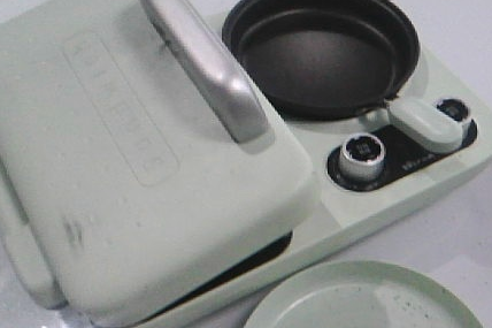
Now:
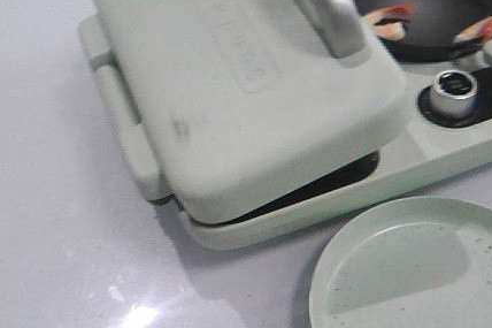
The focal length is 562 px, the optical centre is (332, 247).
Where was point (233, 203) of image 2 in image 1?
[140, 307]
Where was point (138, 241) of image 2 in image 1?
out of view
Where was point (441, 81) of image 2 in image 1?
[349, 146]
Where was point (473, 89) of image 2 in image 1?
[381, 153]
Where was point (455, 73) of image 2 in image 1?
[363, 136]
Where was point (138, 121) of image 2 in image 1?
[25, 221]
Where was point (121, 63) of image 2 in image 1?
[1, 155]
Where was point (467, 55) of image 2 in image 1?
[372, 111]
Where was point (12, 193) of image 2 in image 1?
out of view
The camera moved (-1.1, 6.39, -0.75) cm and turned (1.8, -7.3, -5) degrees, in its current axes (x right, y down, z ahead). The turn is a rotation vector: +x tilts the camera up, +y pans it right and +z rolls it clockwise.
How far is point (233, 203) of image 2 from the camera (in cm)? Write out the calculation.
Match in image 1: (140, 307)
Lens distortion: small
With the camera's turn undone = (140, 307) rotated by (-1.8, 7.3, 5) degrees = (211, 309)
Parallax in y = 309 - 203 = 106 px
Pixels from centre = 309 - 247 = 62 px
Depth = (focal length × move down - pixels from centre × move ahead) / parallax = (562 × 6.39 - 62 × (-0.75)) / 106 = (3591.18 - (-46.5)) / 106 = 3637.68 / 106 = 34.3 cm
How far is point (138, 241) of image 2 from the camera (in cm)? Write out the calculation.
Match in image 1: out of view, so can't triangulate
Estimated depth ≈ 42.7 cm
